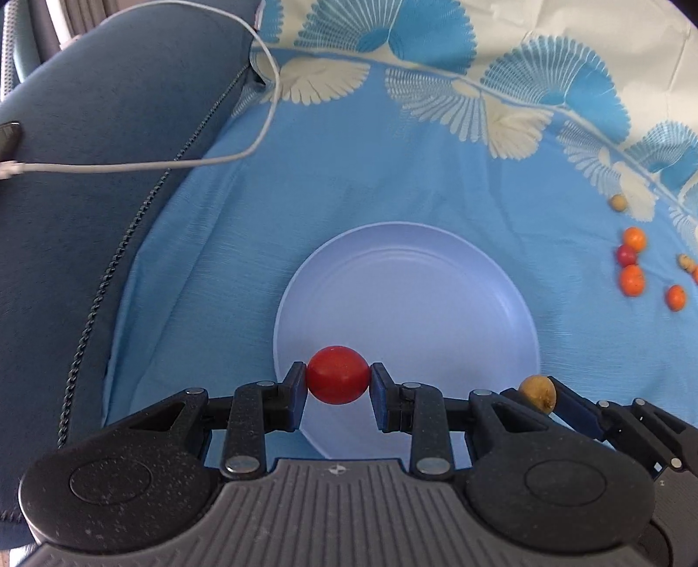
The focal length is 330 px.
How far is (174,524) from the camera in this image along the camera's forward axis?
0.129 ft

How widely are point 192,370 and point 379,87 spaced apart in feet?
1.360

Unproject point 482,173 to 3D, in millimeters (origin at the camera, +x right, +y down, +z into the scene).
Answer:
(157, -132, 317)

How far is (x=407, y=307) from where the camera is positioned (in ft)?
0.782

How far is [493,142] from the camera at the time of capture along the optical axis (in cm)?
34.4

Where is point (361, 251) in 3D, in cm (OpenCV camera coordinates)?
(1.7, -3.1, 24.4)

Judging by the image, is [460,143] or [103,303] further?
[460,143]

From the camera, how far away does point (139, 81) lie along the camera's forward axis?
0.591ft

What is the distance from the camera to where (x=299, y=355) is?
0.205 m

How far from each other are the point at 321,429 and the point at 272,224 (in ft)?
0.551

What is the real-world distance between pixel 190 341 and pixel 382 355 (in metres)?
0.137

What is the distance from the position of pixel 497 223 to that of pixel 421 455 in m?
0.287

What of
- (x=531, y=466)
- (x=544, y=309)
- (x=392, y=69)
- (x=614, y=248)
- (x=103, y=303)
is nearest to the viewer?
(x=531, y=466)

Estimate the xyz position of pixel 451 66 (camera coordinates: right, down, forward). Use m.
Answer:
(0.164, -0.332, 0.373)

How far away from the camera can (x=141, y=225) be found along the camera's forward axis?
22.6cm

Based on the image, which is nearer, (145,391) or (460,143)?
(145,391)

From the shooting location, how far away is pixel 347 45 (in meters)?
0.368

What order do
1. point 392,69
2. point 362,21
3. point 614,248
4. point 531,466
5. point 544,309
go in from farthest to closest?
point 392,69 → point 362,21 → point 614,248 → point 544,309 → point 531,466

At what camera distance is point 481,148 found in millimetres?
332

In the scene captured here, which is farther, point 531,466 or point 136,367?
point 136,367

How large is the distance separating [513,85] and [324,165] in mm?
345

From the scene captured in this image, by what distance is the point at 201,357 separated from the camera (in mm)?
211

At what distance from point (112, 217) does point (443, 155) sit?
32.2cm
